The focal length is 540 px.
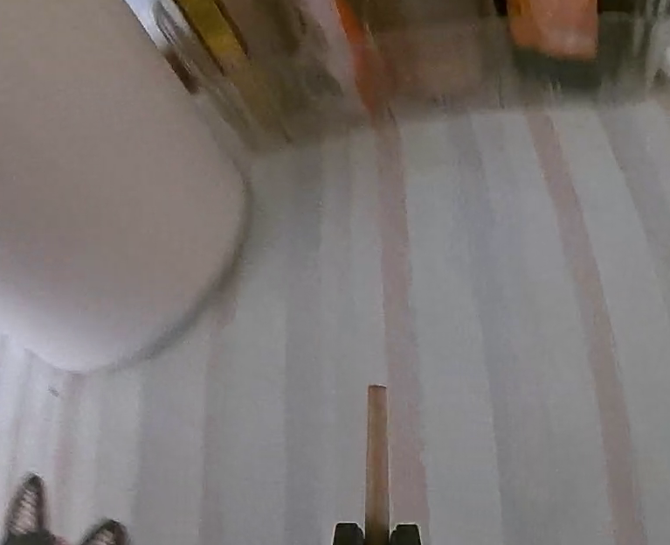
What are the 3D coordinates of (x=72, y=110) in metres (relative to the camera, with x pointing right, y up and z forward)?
(-0.096, 0.065, 0.179)

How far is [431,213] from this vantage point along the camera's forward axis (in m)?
0.24

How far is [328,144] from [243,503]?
0.18m

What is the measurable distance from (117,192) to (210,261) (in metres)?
0.06

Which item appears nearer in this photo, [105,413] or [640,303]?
[640,303]

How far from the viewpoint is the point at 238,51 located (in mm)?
272

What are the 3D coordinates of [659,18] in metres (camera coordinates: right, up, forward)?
(0.146, 0.132, 0.204)

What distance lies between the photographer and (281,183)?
10.86 inches

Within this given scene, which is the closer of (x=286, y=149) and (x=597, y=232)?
(x=597, y=232)

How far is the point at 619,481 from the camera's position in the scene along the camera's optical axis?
15.5 cm

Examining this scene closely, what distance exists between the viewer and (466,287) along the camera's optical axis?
0.695ft

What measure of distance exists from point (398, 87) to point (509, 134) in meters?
0.07

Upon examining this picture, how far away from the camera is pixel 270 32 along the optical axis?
27.3 centimetres

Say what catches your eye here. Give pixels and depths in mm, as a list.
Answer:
- holder [31,176]: 173 mm

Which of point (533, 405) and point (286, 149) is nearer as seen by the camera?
point (533, 405)

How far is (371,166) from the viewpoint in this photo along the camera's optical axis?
263 mm

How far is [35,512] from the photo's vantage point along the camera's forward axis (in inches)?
8.77

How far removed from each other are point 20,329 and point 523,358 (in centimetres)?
21.2
